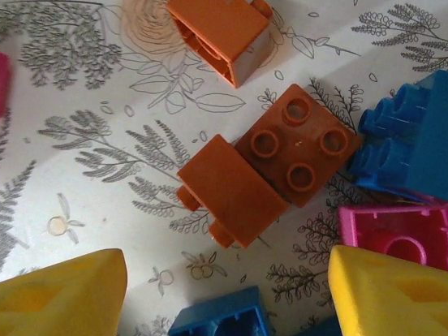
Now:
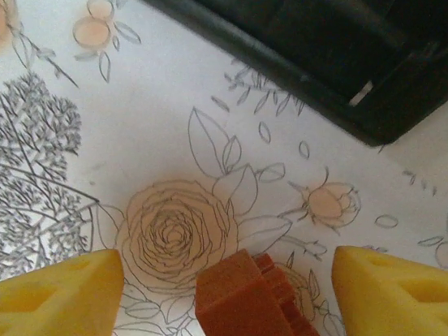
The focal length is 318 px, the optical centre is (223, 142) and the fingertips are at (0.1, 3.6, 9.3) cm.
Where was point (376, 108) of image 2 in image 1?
out of view
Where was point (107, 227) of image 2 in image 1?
[112, 20]
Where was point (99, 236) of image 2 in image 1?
[108, 27]
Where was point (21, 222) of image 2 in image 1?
[54, 33]
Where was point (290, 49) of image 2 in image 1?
out of view
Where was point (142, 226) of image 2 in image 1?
[136, 12]
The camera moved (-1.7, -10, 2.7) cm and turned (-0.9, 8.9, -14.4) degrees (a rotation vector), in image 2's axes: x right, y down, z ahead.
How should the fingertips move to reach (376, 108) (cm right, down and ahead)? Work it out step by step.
Same point in image 1: out of view, so can't triangulate
Depth by eye: about 8.0 cm
Right of the camera = (x - centre x) * depth / focal length = (376 - 223) * 8.0 / 318 = 3.8 cm
Down from the camera = (y - centre y) * depth / focal length = (108 - 142) * 8.0 / 318 = -0.9 cm
From the fingertips = (right, down, depth) - fingertips = (3.8, -0.9, 8.0) - (0.1, 3.6, 9.3) = (3.7, -4.5, -1.3) cm
Between the fingers? no
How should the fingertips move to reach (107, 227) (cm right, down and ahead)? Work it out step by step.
Same point in image 1: (112, 20)
Lens distortion: small
Without the rotation = (112, 20) rotated by (0.9, -8.9, 14.4) degrees = (91, -25)
Parallax in y = -25 - 227 = -252 px
Pixels from centre = -25 - 142 = -167 px
Depth = (focal length * move down - pixels from centre * move ahead) / parallax = (318 * (-10) - (-167) * 2.7) / (-252) = (-3180 - (-450.9)) / (-252) = -2729.1 / (-252) = 10.8 cm
Right of the camera = (x - centre x) * depth / focal length = (107 - 223) * 10.8 / 318 = -3.9 cm
Down from the camera = (y - centre y) * depth / focal length = (227 - 142) * 10.8 / 318 = 2.9 cm
From the fingertips = (right, down, depth) - fingertips = (-3.9, 2.9, 10.8) - (0.1, 3.6, 9.3) = (-4.0, -0.7, 1.5) cm
Between the fingers? no
